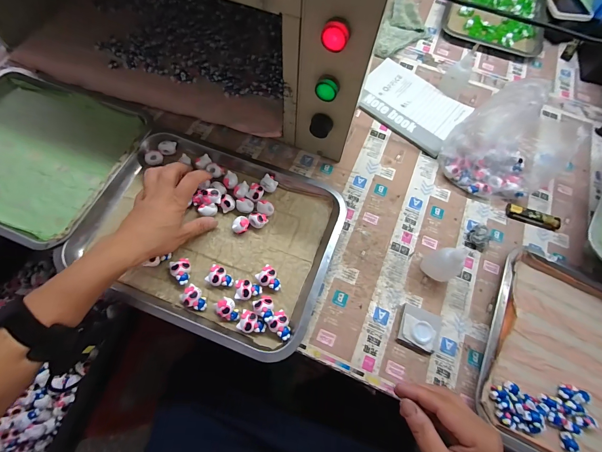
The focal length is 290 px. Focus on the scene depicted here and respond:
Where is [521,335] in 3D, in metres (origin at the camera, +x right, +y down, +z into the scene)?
(0.294, 0.146, 0.393)

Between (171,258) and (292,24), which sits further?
(171,258)

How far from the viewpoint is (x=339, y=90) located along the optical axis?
1.205 ft

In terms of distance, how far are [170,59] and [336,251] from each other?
1.503ft

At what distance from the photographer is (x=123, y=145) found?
45.3cm

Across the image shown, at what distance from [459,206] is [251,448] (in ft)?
1.545

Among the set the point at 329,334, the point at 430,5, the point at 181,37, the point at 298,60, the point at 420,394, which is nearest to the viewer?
the point at 420,394

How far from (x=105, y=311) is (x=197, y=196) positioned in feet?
1.043

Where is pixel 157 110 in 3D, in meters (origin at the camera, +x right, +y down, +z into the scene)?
(-0.251, -0.202, 0.515)

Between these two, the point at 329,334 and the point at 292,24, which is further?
the point at 329,334

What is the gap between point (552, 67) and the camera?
590mm

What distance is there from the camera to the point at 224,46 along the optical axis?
21.78 inches

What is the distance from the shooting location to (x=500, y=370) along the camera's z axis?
37.9cm

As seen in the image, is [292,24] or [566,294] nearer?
[292,24]

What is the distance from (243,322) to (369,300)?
172 mm

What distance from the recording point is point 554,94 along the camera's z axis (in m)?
0.566

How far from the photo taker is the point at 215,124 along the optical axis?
0.504 meters

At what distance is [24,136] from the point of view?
1.564ft

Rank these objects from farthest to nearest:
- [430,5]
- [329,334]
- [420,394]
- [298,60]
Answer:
[430,5] → [329,334] → [298,60] → [420,394]

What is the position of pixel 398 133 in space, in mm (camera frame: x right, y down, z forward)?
(172, -164, 522)

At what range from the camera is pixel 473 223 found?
1.511 ft

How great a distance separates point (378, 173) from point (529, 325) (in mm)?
301

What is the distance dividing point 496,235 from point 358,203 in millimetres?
217
